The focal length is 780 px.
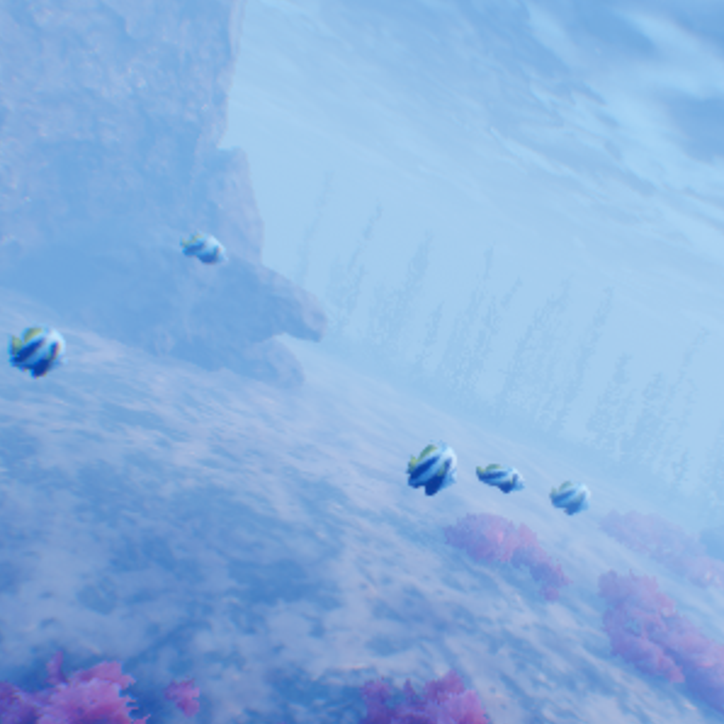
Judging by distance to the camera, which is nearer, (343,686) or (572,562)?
(343,686)

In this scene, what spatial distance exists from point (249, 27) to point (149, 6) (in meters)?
19.6

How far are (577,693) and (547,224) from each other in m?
48.2

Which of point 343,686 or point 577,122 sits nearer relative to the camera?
point 343,686

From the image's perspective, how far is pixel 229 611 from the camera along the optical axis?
9350 millimetres

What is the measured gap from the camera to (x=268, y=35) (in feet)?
132

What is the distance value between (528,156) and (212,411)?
88.0 ft

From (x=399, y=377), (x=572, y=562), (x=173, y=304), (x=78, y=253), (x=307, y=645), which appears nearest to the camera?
(x=307, y=645)

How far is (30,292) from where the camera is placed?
22.1 m

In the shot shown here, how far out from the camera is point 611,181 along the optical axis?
117 ft

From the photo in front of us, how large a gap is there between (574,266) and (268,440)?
186 feet

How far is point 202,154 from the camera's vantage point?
24499mm

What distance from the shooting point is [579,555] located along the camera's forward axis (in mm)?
17243

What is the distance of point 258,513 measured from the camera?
12.1 m

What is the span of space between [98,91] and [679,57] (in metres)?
15.1

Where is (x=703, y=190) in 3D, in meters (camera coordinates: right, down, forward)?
(13.97, -6.92, 30.42)

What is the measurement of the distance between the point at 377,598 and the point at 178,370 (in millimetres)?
10953

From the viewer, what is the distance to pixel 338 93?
45292 millimetres

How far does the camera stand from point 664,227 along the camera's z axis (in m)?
39.2

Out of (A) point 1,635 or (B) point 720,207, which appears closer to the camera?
(A) point 1,635

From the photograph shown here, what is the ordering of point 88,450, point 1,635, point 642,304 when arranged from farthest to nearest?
1. point 642,304
2. point 88,450
3. point 1,635

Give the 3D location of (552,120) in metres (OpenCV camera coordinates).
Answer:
(7.85, -9.57, 31.24)

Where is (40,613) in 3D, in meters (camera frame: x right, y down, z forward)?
(-3.26, 2.66, 8.55)
